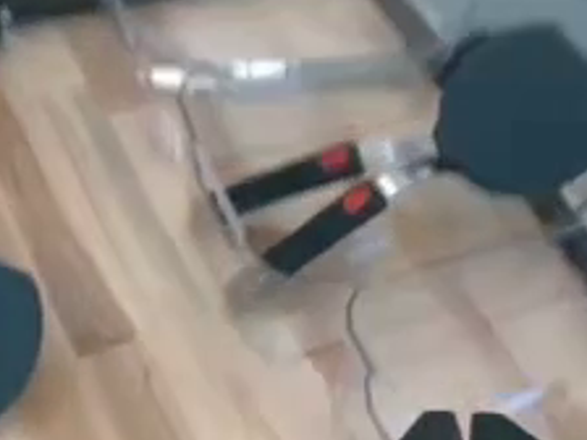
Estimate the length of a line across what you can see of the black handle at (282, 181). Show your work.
Physical span: about 9.1 cm
Opposite edges: (231, 198), (360, 156)
Apparent span = sqrt((360 - 231)^2 + (198 - 156)^2) = 136 px
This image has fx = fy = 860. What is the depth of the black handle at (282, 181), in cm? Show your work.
Distance from the camera = focal length * physical span / apparent span = 860 * 9.1 / 136 = 57.5 cm
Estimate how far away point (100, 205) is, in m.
0.581
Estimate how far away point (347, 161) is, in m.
0.571
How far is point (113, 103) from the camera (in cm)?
63.2
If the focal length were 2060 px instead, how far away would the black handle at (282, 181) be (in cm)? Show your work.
Distance from the camera = focal length * physical span / apparent span = 2060 * 9.1 / 136 = 137.8 cm
